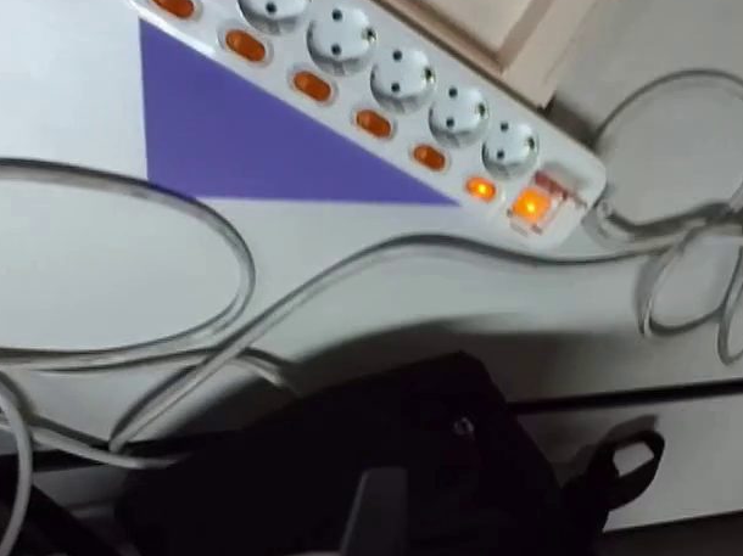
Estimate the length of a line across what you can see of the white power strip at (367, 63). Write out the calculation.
Real size ≈ 7.2 cm
Endpoints: (330, 126), (396, 17)
Apparent size = sqrt((396 - 330)^2 + (126 - 17)^2) = 127 px
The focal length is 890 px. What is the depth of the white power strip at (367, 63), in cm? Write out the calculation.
Distance from the camera = focal length * real size / apparent size = 890 * 7.2 / 127 = 50.5 cm
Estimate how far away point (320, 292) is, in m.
0.634
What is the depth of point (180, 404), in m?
0.651
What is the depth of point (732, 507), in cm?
92.4
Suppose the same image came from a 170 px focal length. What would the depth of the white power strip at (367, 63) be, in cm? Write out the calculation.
Distance from the camera = focal length * real size / apparent size = 170 * 7.2 / 127 = 9.6 cm
